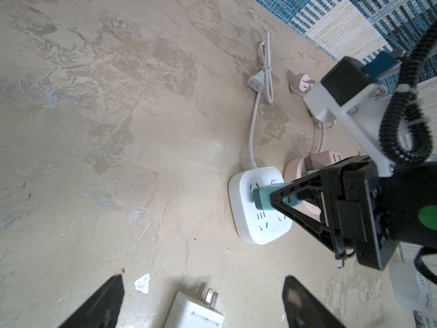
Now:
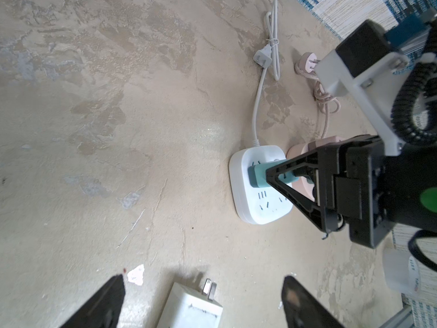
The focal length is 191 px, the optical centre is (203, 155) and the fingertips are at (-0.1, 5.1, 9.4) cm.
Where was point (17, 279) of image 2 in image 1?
[38, 284]
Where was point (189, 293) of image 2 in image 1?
[191, 301]
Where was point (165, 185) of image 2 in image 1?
[169, 199]
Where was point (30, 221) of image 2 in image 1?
[50, 231]
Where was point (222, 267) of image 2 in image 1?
[223, 278]
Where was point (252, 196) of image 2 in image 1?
[251, 217]
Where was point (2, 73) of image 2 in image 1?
[32, 104]
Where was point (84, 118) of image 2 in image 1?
[98, 140]
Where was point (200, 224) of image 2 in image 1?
[202, 236]
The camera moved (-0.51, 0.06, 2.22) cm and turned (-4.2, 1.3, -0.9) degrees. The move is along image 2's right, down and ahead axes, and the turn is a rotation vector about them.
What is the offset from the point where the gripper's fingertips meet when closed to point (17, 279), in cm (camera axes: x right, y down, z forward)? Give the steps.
In image 1: (38, 284)
Lens distortion: small
Corrected for the turn = (38, 284) rotated by (4.2, -1.3, 0.9) degrees = (36, 264)
Disparity in x = 36 - 17 = 19 px
Pixels from centre = 36 - 203 = -167 px
Depth = (focal length · move right - pixels from centre · move ahead) / disparity = (191 · (-0.51) - (-167) · 2.22) / 19 = (-97.41 - (-370.74)) / 19 = 273.33 / 19 = 14.4 cm
Right of the camera ≈ -14.1 cm
Down from the camera ≈ 8.8 cm
From the fingertips = (right, down, depth) - fingertips = (-14.1, 8.8, 14.4) - (-0.1, 5.1, 9.4) = (-14.0, 3.7, 5.0) cm
Between the fingers? no
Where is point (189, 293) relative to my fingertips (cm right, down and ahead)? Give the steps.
In image 1: (191, 301)
Lens distortion: small, but non-square pixels can throw off triangulation
Estimated depth ≈ 18.5 cm
Right of the camera ≈ -1.4 cm
Down from the camera ≈ 12.6 cm
From the fingertips = (right, down, depth) - fingertips = (-1.4, 12.6, 18.5) - (-0.1, 5.1, 9.4) = (-1.3, 7.5, 9.1) cm
Between the fingers? no
